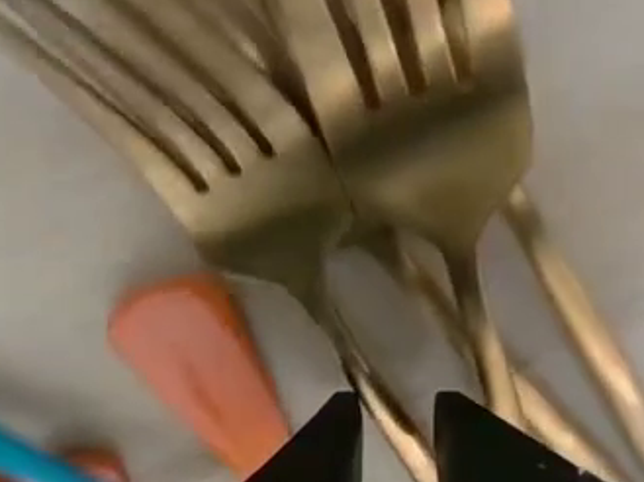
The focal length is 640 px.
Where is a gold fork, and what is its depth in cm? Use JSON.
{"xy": [253, 194], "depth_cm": 9.5}
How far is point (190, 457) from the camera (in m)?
0.12
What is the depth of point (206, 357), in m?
0.11
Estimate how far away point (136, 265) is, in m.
0.10
